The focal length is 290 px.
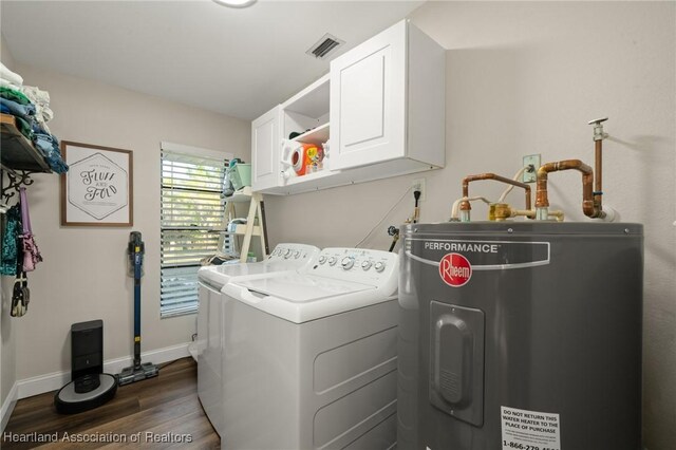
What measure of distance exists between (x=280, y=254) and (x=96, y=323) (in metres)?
1.54

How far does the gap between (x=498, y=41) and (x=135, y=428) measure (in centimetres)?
292

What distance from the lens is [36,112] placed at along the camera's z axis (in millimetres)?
1493

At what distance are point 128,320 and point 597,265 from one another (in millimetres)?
3163

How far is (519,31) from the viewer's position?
4.17 ft

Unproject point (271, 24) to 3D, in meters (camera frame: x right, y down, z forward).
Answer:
(-0.40, -1.21, 1.75)

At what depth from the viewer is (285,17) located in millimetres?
1688

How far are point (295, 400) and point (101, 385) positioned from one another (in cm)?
202

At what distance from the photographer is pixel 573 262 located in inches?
24.0

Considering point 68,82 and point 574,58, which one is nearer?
point 574,58

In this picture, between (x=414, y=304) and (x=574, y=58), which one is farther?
(x=574, y=58)

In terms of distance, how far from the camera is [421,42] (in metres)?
1.36

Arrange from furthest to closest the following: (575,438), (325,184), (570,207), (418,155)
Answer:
1. (325,184)
2. (418,155)
3. (570,207)
4. (575,438)

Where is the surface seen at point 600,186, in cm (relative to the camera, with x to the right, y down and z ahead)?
(88, -13, 98)

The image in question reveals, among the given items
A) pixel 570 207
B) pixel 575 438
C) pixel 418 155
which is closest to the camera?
pixel 575 438

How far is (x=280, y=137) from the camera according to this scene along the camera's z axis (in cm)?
216

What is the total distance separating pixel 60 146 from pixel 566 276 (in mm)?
3175

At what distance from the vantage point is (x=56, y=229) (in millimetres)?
2246

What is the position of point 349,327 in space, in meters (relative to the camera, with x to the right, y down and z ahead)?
(0.04, 0.41, 1.16)

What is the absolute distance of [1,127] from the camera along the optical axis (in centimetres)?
123

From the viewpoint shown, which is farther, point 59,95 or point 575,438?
point 59,95

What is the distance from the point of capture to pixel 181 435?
1.72 m

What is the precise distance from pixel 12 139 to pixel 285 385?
1.79m
